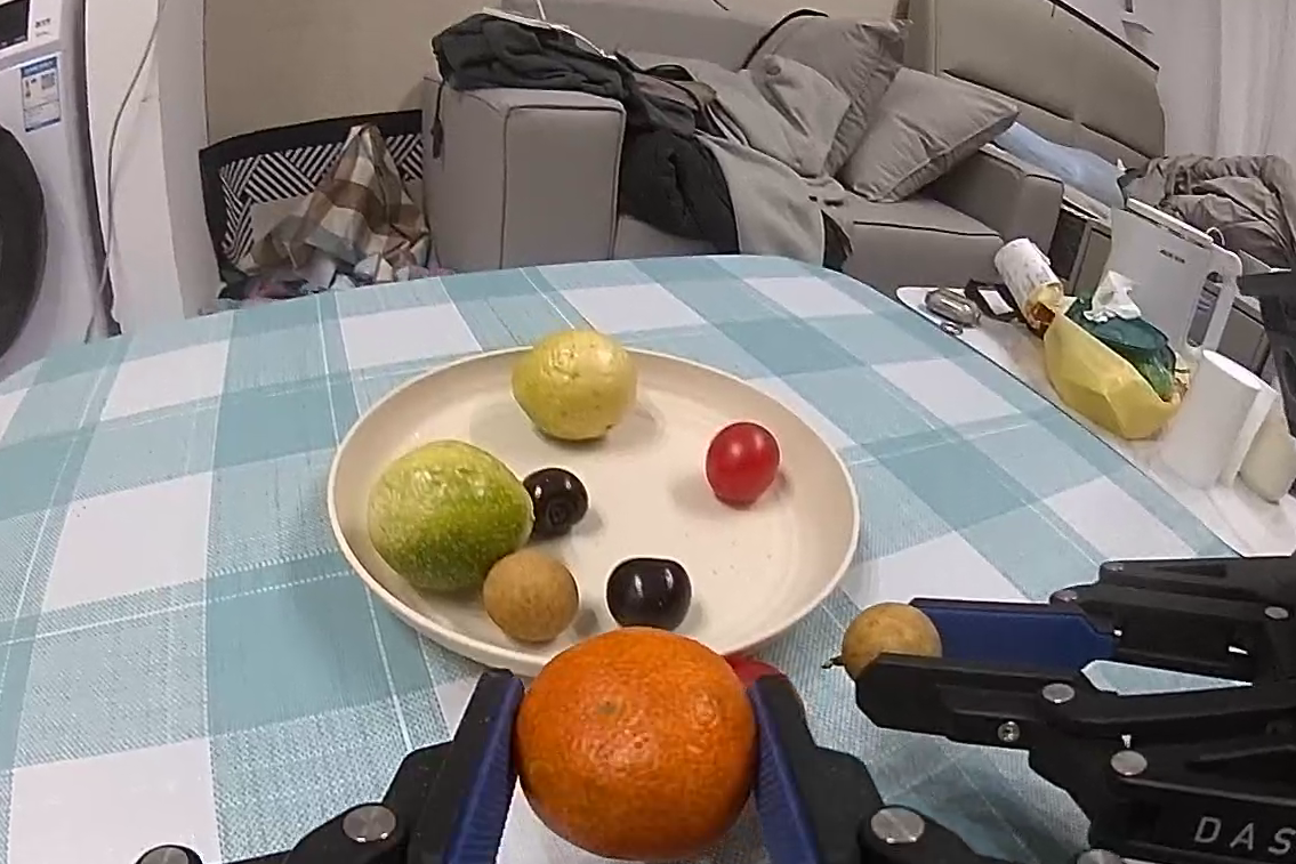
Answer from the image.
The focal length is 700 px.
Input: Which edge of the photo, left or right, is the green fruit at 445,510 farther from?
Output: right
Input: To nest the green fruit at 445,510 onto the red tomato at 743,454, which horizontal direction must the green fruit at 445,510 move as the camera sees it: right or left?
Output: right
Input: After trading the spots of the small brown fruit at 528,592 and the red tomato at 743,454, which way would the red tomato at 743,454 have moved in the picture, right or left?
Output: left
